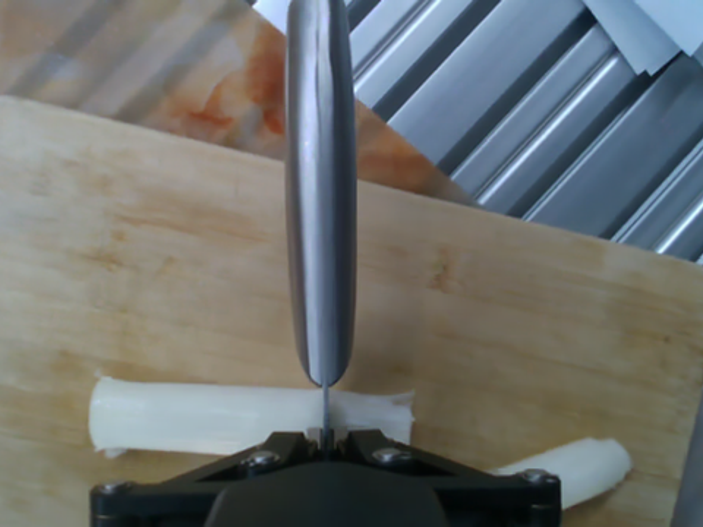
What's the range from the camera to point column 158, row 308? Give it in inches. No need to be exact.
11 in

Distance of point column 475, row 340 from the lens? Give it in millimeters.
293 mm

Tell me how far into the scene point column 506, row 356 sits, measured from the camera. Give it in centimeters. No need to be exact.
29 cm

